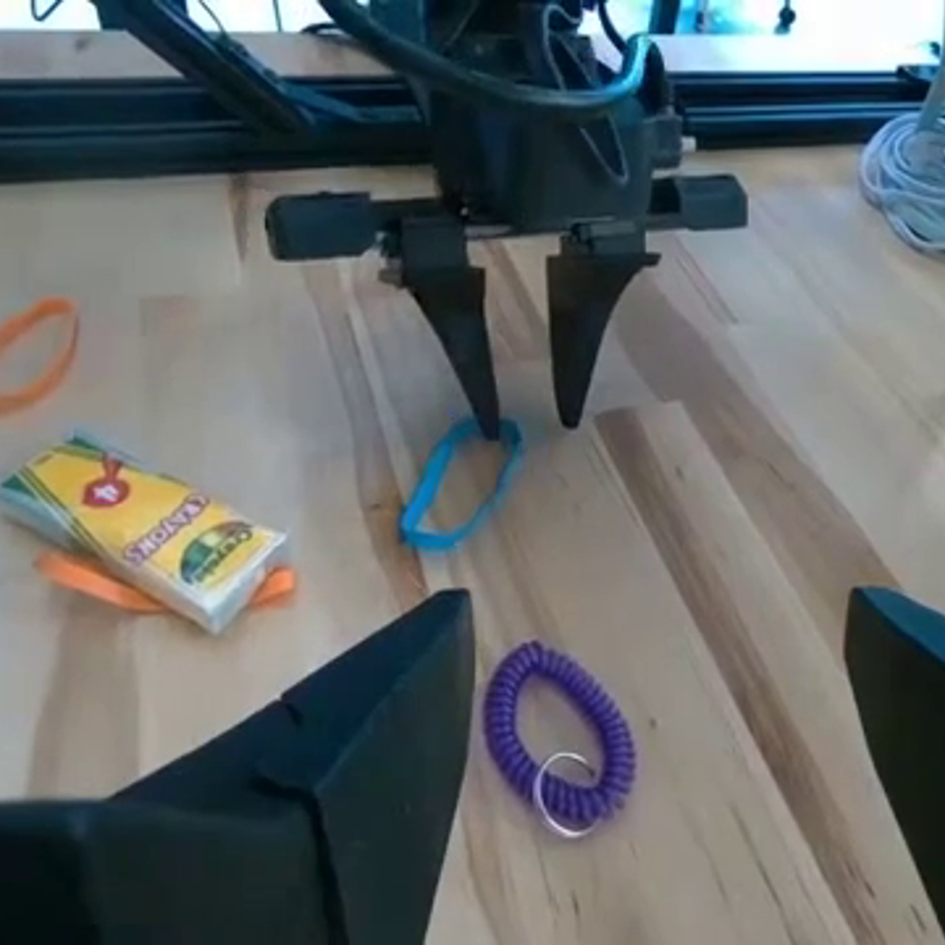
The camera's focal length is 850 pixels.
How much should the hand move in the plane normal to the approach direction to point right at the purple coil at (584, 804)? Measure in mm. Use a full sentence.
To center the purple coil at (584, 804) on the tool axis, the gripper moves 15 mm left and 126 mm down.
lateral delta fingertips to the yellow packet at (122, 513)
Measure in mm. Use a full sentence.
To line the gripper up with the yellow packet at (122, 513), it needs to move 171 mm left.
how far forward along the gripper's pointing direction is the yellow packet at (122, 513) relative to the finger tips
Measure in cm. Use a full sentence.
The axial distance from the jaws to the yellow packet at (122, 513) is 16.4 cm.
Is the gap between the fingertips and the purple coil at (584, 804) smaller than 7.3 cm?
No
